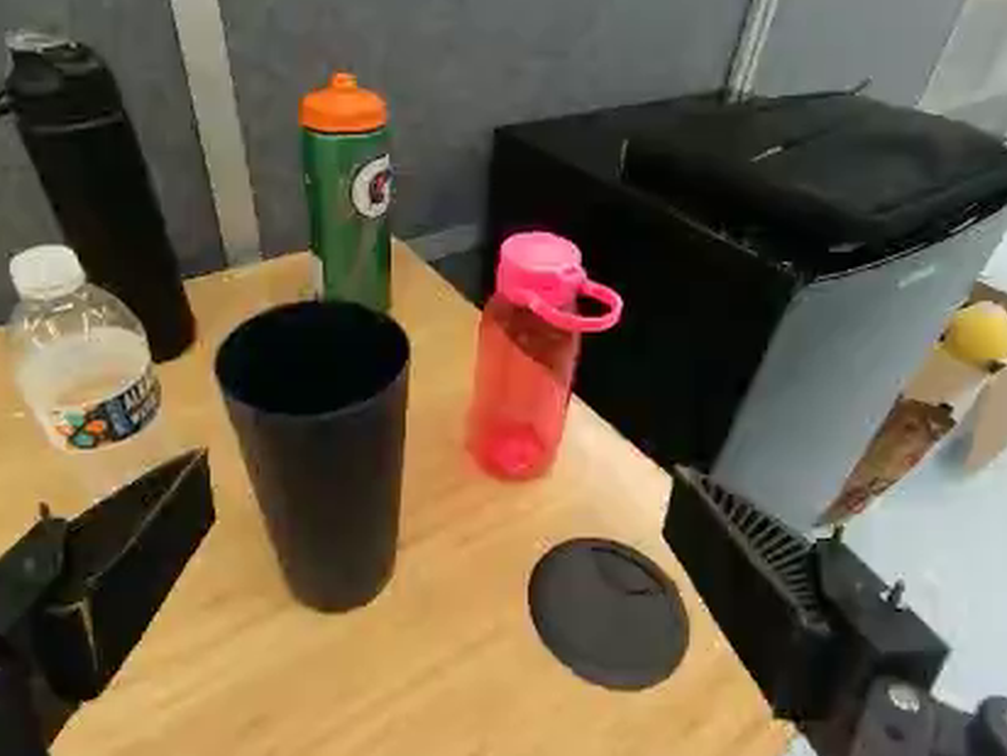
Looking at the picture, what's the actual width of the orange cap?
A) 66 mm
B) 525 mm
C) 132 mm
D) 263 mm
A) 66 mm
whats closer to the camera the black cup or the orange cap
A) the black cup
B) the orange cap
A) the black cup
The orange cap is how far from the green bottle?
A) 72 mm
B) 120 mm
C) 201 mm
B) 120 mm
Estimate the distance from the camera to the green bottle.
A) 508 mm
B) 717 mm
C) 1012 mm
A) 508 mm
